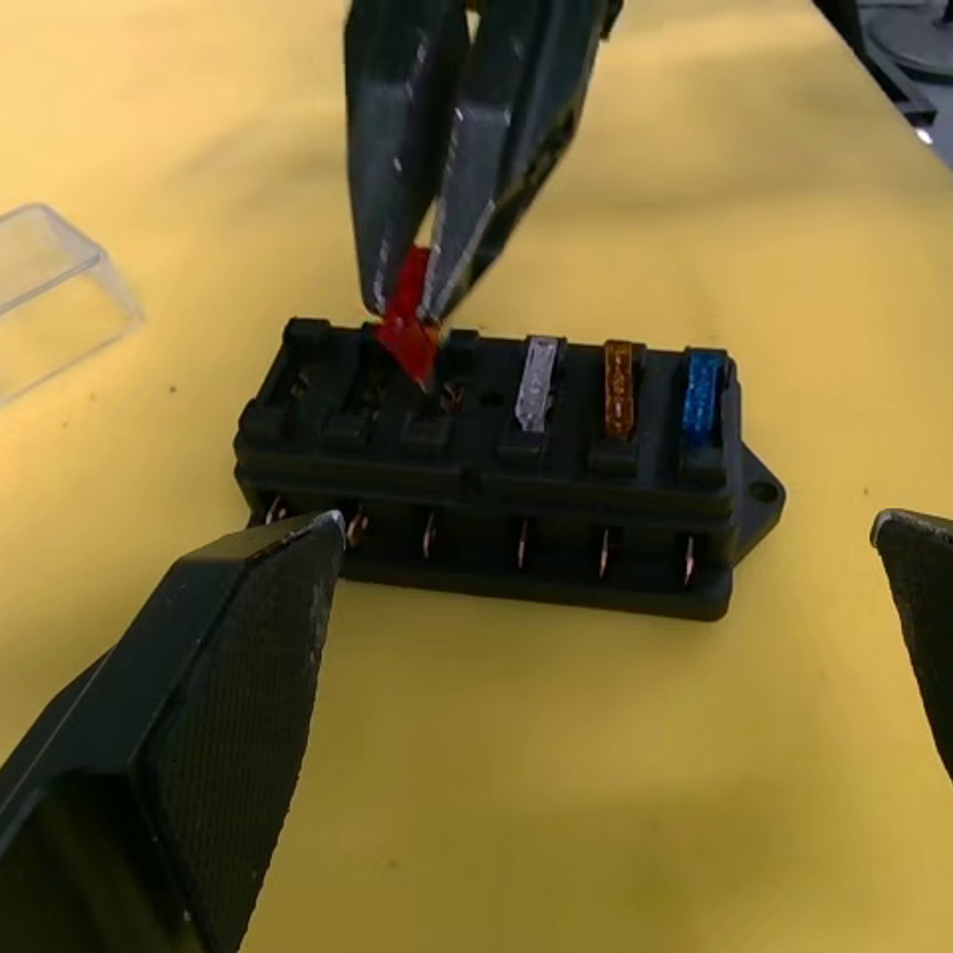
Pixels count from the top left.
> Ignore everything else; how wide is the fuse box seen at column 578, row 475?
about 5.0 centimeters
